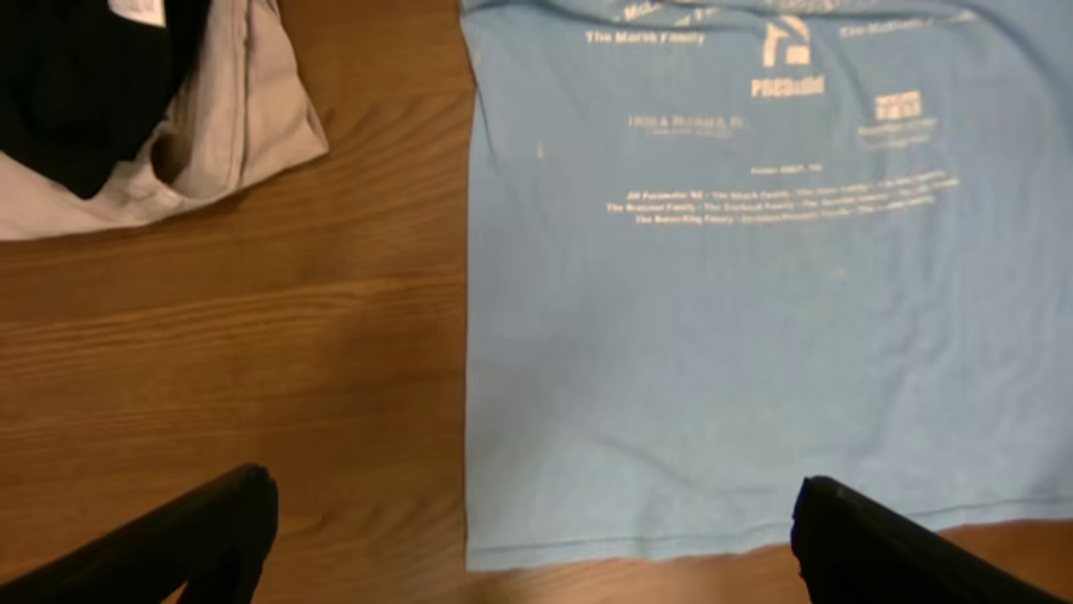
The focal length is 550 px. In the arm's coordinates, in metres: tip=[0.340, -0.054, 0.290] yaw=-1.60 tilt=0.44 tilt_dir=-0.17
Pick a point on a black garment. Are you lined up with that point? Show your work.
Black garment: pixel (94, 67)
Where the gripper would land: (509, 341)
Error right in the picture ~ -0.217 m
Error up in the picture ~ 0.150 m
Picture right, in the arm's axes = (cos(yaw), sin(yaw)) = (cos(-1.60), sin(-1.60)) = (-0.029, -1.000)
Picture up, in the arm's axes = (-sin(yaw), cos(yaw)) = (1.000, -0.029)
Move = error right * picture right + error up * picture up = -0.217 * (-0.029, -1.000) + 0.150 * (1.000, -0.029) = (0.156, 0.213) m
Target = tip + move = (0.340, -0.054) + (0.156, 0.213) = (0.496, 0.159) m
Distance to move = sqrt(0.156**2 + 0.213**2) = 0.264 m
Lined up (within 0.02 m)? 0.264 >= 0.02, so no
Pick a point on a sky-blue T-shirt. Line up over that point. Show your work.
Sky-blue T-shirt: pixel (773, 168)
Where the gripper would land: (509, 341)
Error right in the picture ~ 0.194 m
Error up in the picture ~ 0.130 m
Picture right, in the arm's axes = (cos(yaw), sin(yaw)) = (cos(-1.60), sin(-1.60)) = (-0.029, -1.000)
Picture up, in the arm's axes = (-sin(yaw), cos(yaw)) = (1.000, -0.029)
Move = error right * picture right + error up * picture up = 0.194 * (-0.029, -1.000) + 0.130 * (1.000, -0.029) = (0.124, -0.198) m
Target = tip + move = (0.340, -0.054) + (0.124, -0.198) = (0.464, -0.252) m
Distance to move = sqrt(0.124**2 + (-0.198)**2) = 0.234 m
Lined up before moving (within 0.02 m)? 0.234 >= 0.02, so no
